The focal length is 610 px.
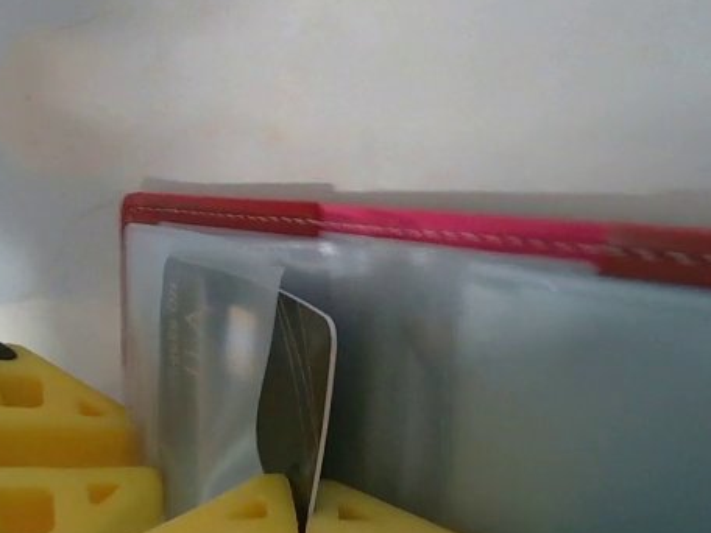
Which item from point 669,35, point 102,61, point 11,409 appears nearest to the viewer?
point 669,35

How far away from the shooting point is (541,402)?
0.077 m

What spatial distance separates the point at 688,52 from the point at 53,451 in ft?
0.403

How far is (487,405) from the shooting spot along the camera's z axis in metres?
0.082

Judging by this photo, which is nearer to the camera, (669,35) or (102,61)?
(669,35)

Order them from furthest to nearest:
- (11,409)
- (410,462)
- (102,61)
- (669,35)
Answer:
(102,61) → (11,409) → (410,462) → (669,35)

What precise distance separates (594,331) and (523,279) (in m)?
0.010

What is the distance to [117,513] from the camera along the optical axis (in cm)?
10.4

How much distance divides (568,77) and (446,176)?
0.019 metres

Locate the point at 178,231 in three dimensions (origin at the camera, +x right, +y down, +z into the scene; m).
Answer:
(-0.035, -0.007, 0.120)

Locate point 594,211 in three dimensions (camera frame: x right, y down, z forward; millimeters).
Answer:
(27, -6, 72)

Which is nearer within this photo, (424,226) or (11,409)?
(424,226)

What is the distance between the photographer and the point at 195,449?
115mm

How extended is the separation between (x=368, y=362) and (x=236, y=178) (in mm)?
43

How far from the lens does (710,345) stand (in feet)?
0.213

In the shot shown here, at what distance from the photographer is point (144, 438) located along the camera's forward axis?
0.127 meters

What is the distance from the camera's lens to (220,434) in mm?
109

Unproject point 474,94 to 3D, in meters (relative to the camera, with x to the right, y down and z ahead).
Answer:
(0.015, -0.022, 0.080)

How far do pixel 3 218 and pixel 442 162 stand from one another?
6.51 inches

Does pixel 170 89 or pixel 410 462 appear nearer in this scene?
pixel 410 462

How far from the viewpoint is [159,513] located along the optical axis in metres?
0.114

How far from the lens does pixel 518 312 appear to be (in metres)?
0.078
